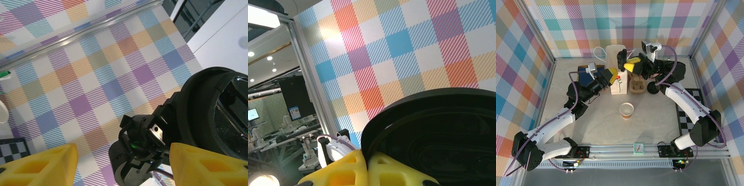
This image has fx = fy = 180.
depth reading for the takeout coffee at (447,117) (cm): 9
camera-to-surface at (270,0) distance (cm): 261
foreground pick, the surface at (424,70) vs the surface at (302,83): surface at (424,70)
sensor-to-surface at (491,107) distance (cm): 7
